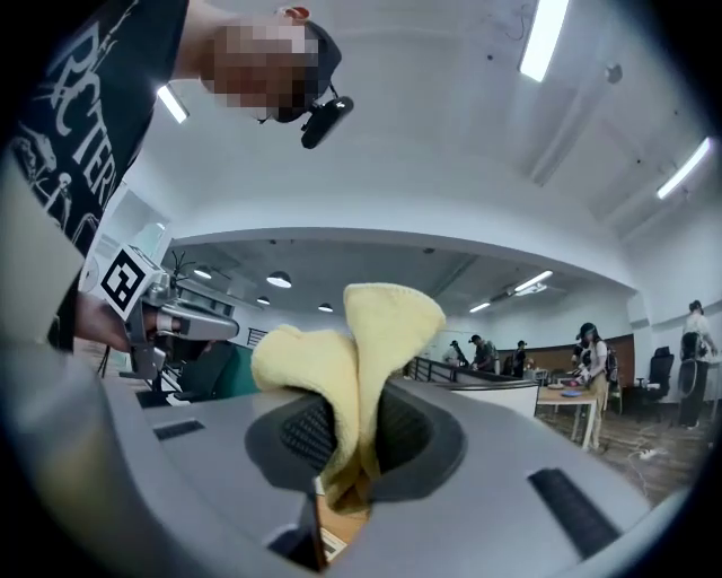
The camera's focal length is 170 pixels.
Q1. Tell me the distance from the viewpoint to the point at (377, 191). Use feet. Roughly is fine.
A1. 5ft

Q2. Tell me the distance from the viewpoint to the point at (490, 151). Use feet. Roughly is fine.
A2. 5ft

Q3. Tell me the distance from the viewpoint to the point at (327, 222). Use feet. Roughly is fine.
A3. 5ft

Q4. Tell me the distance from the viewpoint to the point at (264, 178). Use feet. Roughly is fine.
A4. 6ft

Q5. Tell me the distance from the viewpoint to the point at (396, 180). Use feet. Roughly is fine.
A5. 5ft

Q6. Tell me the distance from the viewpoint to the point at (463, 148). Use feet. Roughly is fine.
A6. 6ft

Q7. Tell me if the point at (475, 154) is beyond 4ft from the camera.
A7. Yes

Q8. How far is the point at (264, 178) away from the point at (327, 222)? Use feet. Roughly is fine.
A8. 4ft

